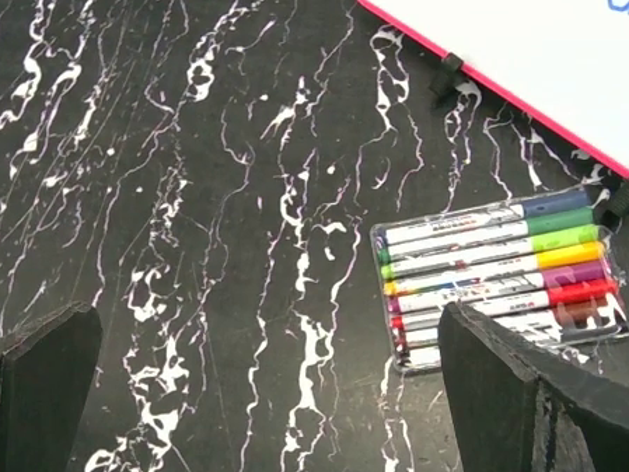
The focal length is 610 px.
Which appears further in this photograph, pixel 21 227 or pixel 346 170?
pixel 21 227

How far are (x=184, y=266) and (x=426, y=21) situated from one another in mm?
259

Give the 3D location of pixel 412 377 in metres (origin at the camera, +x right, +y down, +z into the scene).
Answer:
(0.063, 0.092, 0.395)

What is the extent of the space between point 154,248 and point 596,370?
318mm

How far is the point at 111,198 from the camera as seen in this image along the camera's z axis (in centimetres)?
48.7

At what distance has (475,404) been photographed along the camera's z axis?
12.0 centimetres

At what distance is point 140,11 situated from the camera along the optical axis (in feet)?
1.838

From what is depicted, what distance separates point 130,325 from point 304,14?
0.979 ft

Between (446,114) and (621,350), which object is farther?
(446,114)

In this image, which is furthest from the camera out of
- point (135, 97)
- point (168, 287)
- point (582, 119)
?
point (135, 97)

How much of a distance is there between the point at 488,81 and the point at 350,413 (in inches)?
9.94

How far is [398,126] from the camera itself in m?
0.468

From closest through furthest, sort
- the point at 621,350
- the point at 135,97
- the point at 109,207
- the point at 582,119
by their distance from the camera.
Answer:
the point at 621,350, the point at 582,119, the point at 109,207, the point at 135,97

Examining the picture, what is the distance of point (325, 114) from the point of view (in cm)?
48.3

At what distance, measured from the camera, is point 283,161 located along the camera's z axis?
1.553 ft

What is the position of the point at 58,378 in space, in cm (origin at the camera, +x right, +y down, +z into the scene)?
(-5.2, 2.9, 12.1)

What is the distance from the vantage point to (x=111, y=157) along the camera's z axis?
50.3 centimetres

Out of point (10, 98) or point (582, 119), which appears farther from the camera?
point (10, 98)

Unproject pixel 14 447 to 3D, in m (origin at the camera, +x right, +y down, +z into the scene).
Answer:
(-0.051, 0.036, 0.101)

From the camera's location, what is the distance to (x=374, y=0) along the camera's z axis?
0.484 meters

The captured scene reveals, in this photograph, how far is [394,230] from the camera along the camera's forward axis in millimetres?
423

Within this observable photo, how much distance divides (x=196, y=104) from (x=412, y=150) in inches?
7.30

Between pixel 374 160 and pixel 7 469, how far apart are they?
1.267ft
